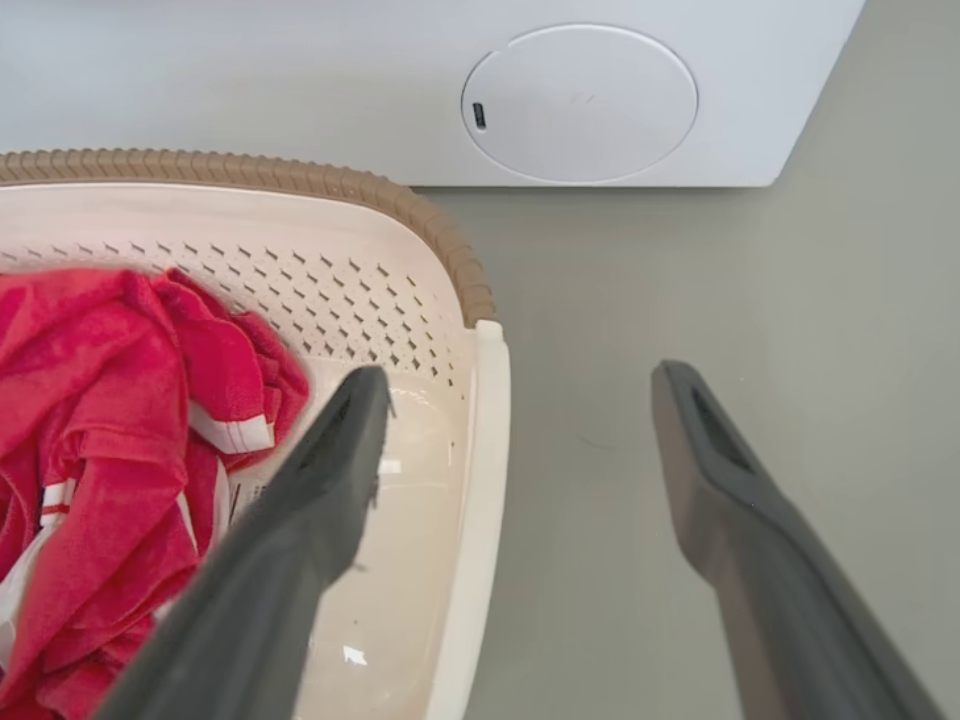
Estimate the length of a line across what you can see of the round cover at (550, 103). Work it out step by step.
Real size ≈ 9.7 cm
Opposite edges: (461, 103), (698, 103)
Size in the image = 698 − 461 = 237 px
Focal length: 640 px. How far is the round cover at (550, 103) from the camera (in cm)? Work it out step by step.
Distance from the camera = focal length × real size ÷ size in the image = 640 × 9.7 ÷ 237 = 26.2 cm
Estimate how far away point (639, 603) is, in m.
0.291
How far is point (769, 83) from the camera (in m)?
0.249
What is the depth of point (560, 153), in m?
0.297
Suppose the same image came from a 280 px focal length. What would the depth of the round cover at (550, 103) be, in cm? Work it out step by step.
Distance from the camera = focal length × real size ÷ size in the image = 280 × 9.7 ÷ 237 = 11.5 cm
